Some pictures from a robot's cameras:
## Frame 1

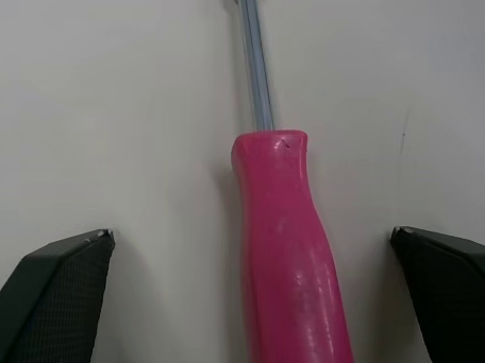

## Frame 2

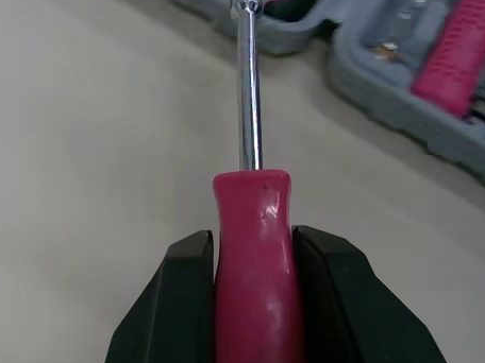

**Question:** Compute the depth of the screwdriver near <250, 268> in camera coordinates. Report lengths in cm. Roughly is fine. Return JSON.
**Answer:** {"result_cm": 8}

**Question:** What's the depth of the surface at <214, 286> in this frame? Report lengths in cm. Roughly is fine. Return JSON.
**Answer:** {"result_cm": 8}

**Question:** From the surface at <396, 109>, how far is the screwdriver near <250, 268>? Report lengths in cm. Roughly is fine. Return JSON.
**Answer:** {"result_cm": 10}

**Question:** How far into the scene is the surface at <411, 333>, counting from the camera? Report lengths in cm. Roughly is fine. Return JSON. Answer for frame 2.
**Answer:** {"result_cm": 6}

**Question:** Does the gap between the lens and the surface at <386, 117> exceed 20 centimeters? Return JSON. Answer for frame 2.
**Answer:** {"result": false}

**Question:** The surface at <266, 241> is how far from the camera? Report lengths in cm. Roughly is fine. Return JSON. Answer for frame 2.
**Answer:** {"result_cm": 8}

